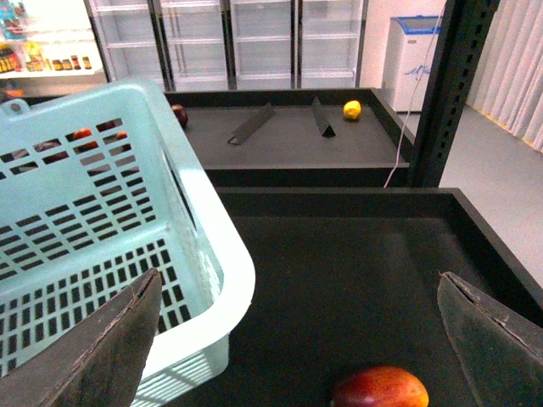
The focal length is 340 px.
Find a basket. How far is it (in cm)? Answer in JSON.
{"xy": [101, 220], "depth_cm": 39.6}
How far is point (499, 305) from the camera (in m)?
0.083
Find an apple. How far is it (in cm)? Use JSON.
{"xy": [379, 391], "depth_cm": 40.7}
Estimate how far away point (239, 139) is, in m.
1.169
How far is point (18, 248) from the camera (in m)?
0.382
